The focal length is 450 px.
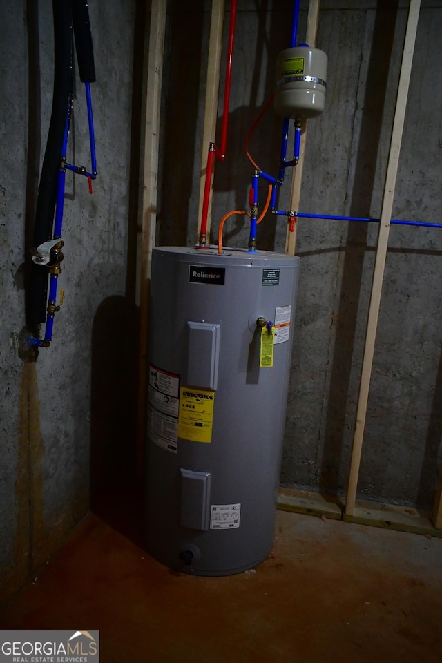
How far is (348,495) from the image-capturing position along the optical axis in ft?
7.02

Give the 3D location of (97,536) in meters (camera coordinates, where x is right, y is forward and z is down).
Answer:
(-0.53, 1.93, 0.88)

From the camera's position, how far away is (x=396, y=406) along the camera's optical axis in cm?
221

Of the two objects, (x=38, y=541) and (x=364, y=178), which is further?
(x=364, y=178)

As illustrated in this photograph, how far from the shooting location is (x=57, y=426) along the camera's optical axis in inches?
69.1

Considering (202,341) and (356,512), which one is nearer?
(202,341)

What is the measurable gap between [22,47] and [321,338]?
1656 mm

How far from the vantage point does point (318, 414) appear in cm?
229

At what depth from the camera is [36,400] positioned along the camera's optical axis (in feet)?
5.24

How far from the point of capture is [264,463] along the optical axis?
5.74 feet

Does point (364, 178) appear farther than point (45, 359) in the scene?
Yes

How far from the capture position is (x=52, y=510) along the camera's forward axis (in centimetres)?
178

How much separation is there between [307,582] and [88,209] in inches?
67.5

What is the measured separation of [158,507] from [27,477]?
512 mm

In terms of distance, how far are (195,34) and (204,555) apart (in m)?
2.27

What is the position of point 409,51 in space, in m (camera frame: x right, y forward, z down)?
(0.73, 1.74, -1.08)

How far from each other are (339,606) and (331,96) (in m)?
2.10

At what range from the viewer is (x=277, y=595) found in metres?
1.68

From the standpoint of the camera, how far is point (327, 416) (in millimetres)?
2293

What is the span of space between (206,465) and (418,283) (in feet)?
4.21

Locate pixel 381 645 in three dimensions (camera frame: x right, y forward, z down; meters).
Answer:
(0.54, 1.50, 1.05)
